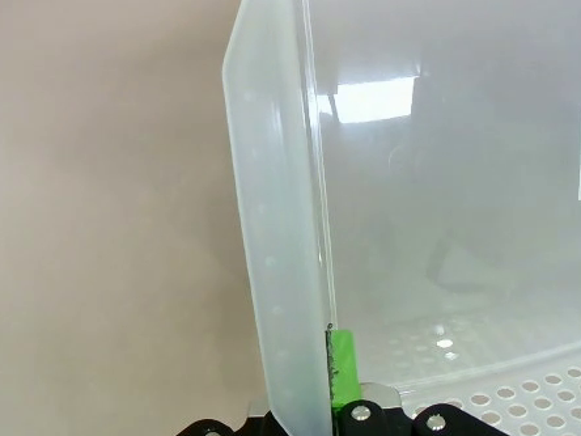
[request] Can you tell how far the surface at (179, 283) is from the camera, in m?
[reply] It's 0.197m away.
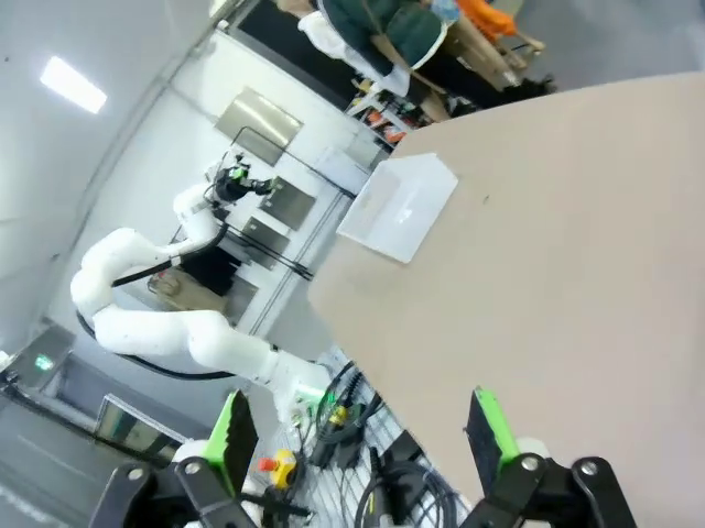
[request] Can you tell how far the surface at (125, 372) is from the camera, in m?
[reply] It's 3.705m away.
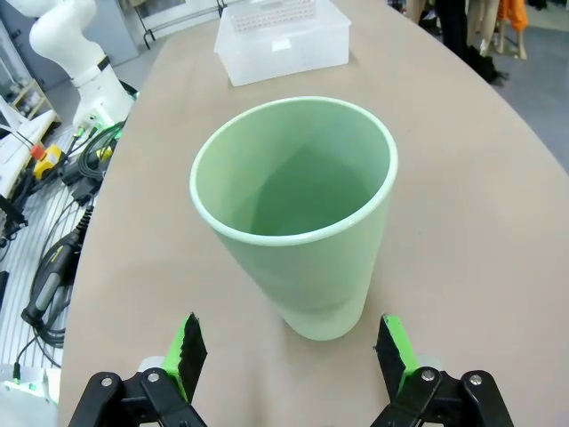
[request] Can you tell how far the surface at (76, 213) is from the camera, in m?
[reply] It's 0.612m away.
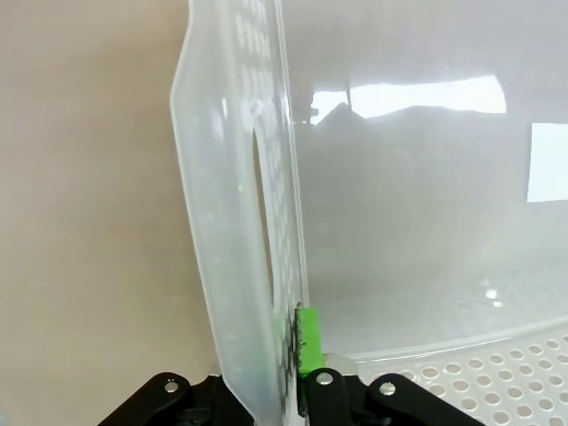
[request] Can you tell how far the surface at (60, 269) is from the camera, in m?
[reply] It's 0.168m away.
